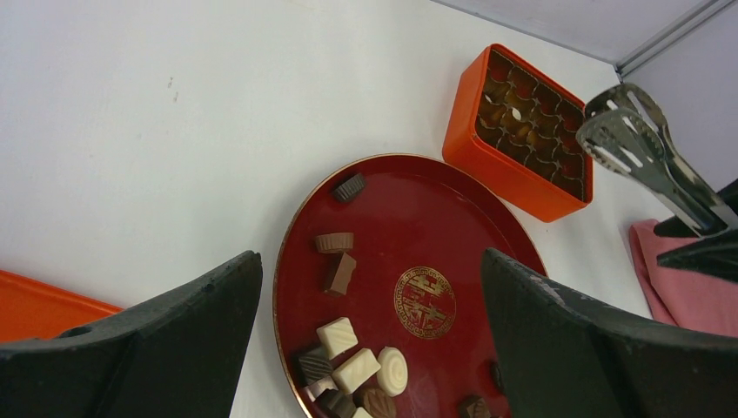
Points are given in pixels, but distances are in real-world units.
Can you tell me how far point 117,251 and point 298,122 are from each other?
0.198m

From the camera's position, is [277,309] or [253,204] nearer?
[277,309]

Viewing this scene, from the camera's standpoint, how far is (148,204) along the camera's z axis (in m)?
0.297

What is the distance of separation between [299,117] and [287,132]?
25 mm

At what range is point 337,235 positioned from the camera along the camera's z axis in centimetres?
32.7

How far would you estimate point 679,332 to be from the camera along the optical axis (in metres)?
0.071

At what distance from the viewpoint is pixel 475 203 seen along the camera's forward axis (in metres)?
0.439

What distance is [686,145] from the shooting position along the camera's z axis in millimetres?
707

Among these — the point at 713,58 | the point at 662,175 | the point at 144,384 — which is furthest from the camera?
the point at 713,58

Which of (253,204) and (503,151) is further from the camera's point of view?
(503,151)

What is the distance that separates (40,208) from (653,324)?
352mm

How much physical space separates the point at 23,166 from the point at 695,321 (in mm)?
738

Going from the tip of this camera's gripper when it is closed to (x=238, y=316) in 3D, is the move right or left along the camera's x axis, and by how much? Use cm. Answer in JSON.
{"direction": "left", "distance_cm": 4.2}

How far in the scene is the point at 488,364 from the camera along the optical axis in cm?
36.8

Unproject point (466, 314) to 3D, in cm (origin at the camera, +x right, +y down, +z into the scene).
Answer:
(9.3, 10.6, 38.0)

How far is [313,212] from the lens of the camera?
343 mm

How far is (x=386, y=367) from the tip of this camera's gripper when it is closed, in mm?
201

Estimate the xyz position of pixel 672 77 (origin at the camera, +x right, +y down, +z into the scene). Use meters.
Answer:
(0.587, -0.263, 0.734)

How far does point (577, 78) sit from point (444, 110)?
1.150 ft

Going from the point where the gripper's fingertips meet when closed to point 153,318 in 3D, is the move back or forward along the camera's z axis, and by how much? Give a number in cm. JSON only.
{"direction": "back", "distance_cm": 6.6}

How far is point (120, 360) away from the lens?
0.066 metres

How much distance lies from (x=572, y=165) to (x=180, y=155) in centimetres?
45.5

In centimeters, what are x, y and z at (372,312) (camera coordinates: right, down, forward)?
(-0.2, 9.1, 33.7)

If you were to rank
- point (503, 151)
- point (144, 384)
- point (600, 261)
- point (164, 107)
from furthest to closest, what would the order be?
point (600, 261)
point (503, 151)
point (164, 107)
point (144, 384)

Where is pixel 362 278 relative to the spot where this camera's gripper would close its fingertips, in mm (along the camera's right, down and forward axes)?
(-9, 44, 196)

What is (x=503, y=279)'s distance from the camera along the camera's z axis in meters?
0.122
